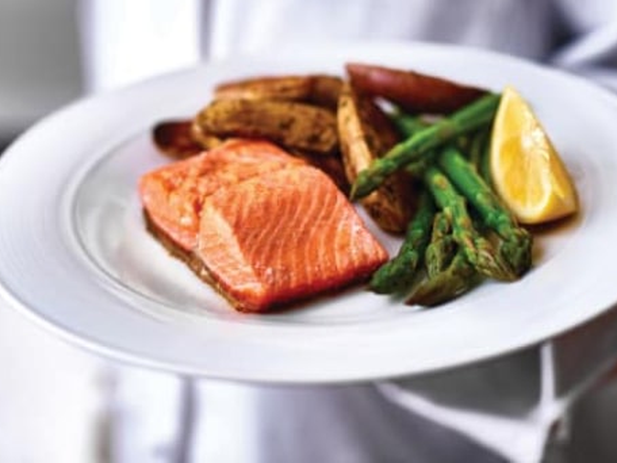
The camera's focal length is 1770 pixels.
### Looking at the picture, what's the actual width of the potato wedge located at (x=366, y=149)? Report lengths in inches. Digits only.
1.0

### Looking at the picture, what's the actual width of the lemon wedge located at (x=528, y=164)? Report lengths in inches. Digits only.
1.1

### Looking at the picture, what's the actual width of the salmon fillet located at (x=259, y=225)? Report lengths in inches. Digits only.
2.4

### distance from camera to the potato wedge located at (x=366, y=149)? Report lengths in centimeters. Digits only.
70.4

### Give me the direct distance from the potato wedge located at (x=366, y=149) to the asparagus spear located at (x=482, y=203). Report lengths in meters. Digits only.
0.053

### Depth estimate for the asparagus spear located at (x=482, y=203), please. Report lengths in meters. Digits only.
0.687

